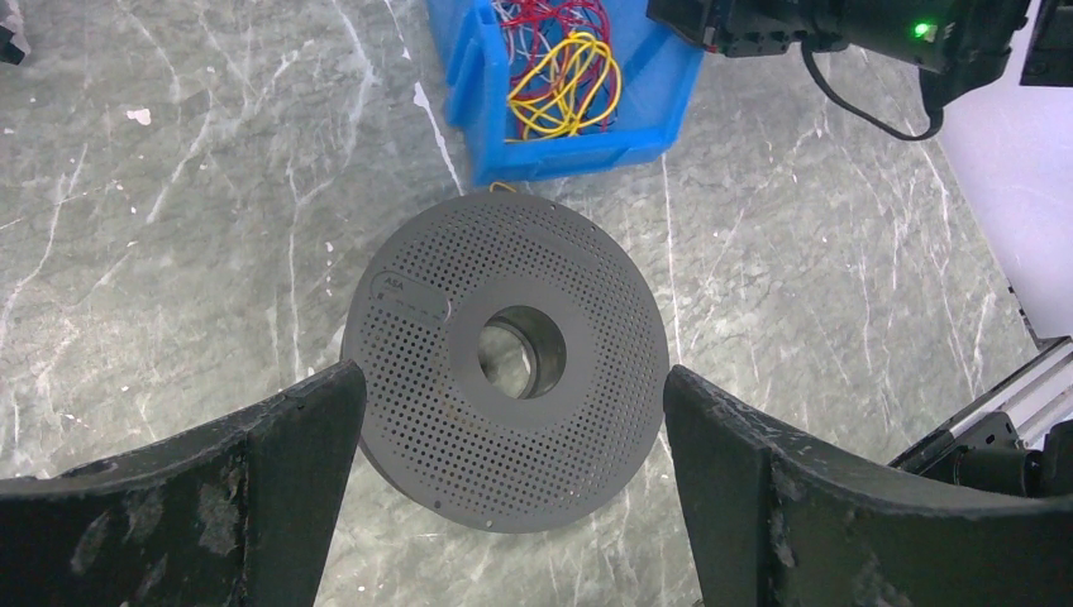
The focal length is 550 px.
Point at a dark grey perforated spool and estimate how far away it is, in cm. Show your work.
Location: (501, 460)
Opposite edges: (472, 195), (542, 529)
Apparent size = sqrt((542 - 472)^2 + (529 - 195)^2) = 341 px
Real size ≈ 19.6 cm
Distance = focal length * real size / apparent size = 550 * 19.6 / 341 = 31.6 cm
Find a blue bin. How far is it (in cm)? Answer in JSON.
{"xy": [657, 57], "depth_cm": 39.1}
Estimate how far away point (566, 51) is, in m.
0.407
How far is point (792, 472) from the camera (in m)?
0.076
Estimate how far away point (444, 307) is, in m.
0.307
